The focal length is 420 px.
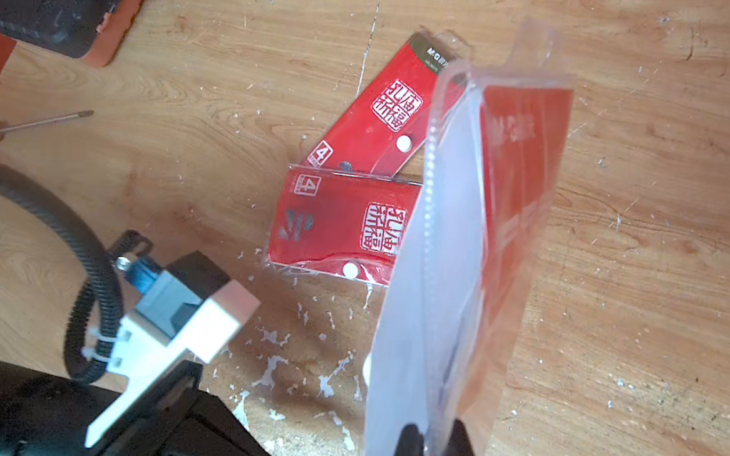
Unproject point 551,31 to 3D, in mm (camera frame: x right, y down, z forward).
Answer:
(155, -152, 320)

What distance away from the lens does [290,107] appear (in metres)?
0.43

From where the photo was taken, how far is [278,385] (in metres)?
0.36

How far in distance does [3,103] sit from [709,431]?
833 millimetres

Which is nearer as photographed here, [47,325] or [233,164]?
[233,164]

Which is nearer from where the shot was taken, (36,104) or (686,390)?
(686,390)

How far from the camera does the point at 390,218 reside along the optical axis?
33.8 cm

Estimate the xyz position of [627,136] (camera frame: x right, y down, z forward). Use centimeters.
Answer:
(19.5, -6.4, 28.3)

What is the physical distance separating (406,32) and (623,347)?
30.9cm

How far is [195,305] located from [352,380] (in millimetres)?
153

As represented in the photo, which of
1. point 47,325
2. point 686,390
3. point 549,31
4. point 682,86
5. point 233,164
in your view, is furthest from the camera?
point 47,325

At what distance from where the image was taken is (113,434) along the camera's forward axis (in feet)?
0.76

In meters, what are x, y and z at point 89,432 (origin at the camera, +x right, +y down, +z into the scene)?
(-0.127, 0.089, 0.229)

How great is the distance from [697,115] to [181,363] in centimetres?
36.2

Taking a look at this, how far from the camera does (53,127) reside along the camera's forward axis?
0.58 m

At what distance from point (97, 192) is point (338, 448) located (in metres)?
0.38

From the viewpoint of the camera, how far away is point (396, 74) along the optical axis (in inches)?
14.81

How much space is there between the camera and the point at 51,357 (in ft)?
1.58

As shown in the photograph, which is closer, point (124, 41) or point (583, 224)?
point (583, 224)

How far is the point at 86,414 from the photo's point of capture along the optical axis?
24.2cm

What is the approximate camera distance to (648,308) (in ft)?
0.84

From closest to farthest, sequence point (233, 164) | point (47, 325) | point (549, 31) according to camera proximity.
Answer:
point (549, 31) → point (233, 164) → point (47, 325)

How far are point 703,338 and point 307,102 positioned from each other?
1.215 feet
